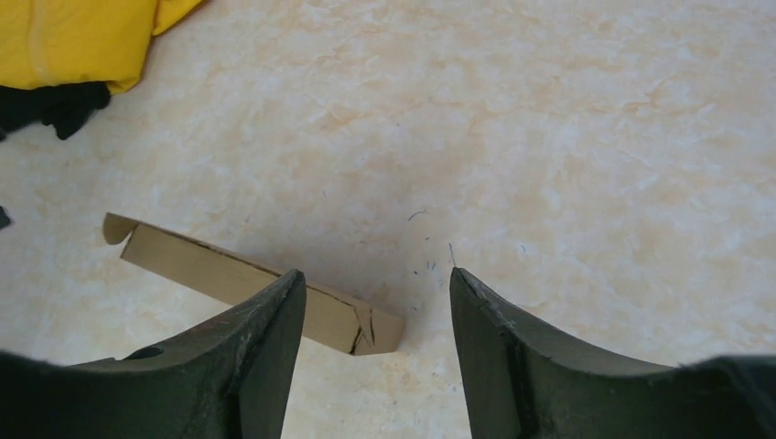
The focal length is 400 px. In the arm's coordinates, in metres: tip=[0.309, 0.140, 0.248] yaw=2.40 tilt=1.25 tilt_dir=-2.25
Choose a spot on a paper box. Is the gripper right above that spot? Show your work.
Paper box: at (346, 325)
Going straight down, the gripper lands at: (430, 336)
Error right in the picture ≈ -0.041 m
Error up in the picture ≈ -0.005 m (measured in the arm's xy plane; from this camera angle, the point appears above the landing spot)
Picture right, in the arm's axes = (cos(yaw), sin(yaw)) = (cos(2.40), sin(2.40)) = (-0.737, 0.675)
Picture up, in the arm's axes = (-sin(yaw), cos(yaw)) = (-0.675, -0.737)
Move = error right × picture right + error up × picture up = -0.041 × (-0.737, 0.675) + (-0.005) × (-0.675, -0.737) = (0.034, -0.024) m
Target = tip + move = (0.309, 0.140) + (0.034, -0.024) = (0.343, 0.116) m
Length of the move = √(0.034² + (-0.024)²) = 0.042 m
Lined up (within 0.02 m)? 0.042 ≥ 0.02, so no
